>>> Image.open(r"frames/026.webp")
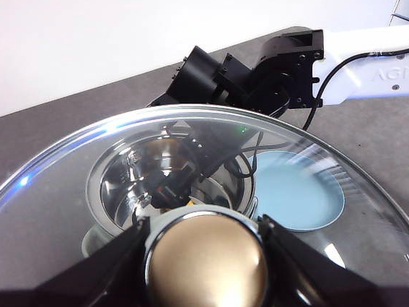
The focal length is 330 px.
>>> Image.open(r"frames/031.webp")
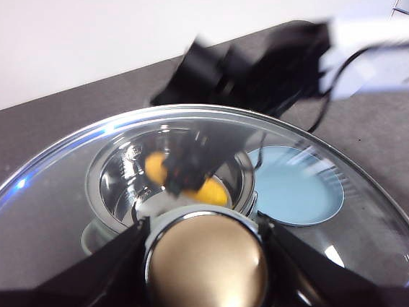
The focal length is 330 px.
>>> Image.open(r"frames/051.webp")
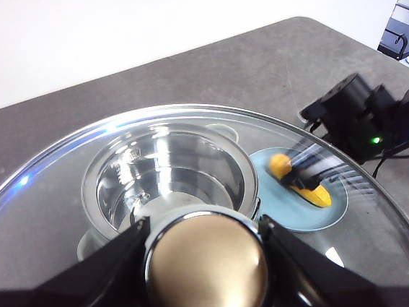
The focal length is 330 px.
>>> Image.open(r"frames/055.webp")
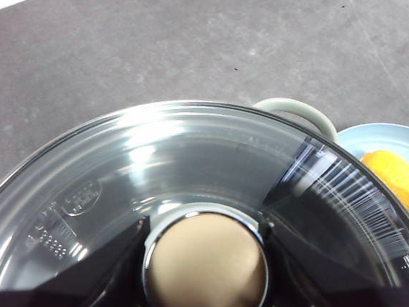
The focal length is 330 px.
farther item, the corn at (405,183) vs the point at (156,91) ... the point at (156,91)
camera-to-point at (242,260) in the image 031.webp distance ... 99 mm
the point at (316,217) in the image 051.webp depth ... 564 mm
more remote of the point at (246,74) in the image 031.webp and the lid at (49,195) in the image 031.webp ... the point at (246,74) in the image 031.webp
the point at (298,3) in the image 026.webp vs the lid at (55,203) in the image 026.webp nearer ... the lid at (55,203) in the image 026.webp
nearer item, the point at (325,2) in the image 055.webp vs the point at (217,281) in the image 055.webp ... the point at (217,281) in the image 055.webp
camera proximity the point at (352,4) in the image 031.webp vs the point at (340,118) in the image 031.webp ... the point at (340,118) in the image 031.webp
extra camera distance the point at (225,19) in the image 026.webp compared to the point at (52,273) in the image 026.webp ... 822 mm
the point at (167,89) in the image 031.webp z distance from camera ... 370 mm
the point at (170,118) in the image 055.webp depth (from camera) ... 203 mm
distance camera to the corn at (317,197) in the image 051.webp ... 568 mm
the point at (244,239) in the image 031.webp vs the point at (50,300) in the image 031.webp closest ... the point at (50,300) in the image 031.webp
